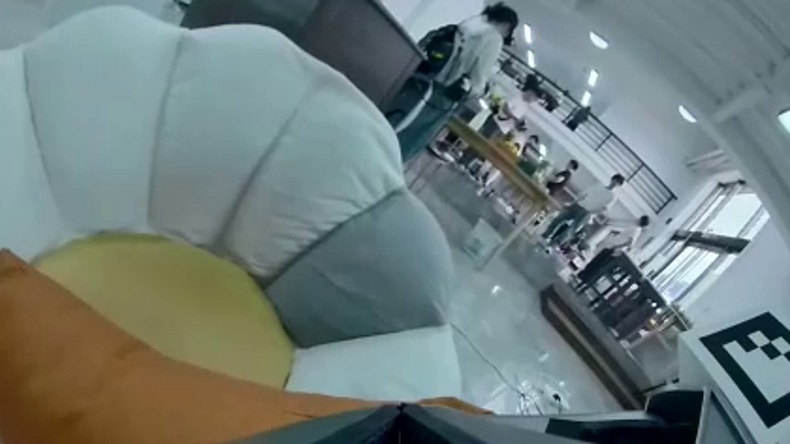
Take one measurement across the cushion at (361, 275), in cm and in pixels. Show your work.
Actual span ~ 19.6 cm
Edges: (335, 230), (395, 332)
Apparent span = sqrt((395 - 335)**2 + (332 - 230)**2) = 118 px
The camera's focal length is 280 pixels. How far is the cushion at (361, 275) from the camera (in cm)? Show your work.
Distance from the camera = focal length * actual span / apparent span = 280 * 19.6 / 118 = 46.5 cm
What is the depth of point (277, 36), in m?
0.398
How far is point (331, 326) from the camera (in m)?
0.436
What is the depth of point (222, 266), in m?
0.421
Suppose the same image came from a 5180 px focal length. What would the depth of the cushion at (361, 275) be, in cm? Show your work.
Distance from the camera = focal length * actual span / apparent span = 5180 * 19.6 / 118 = 860.4 cm
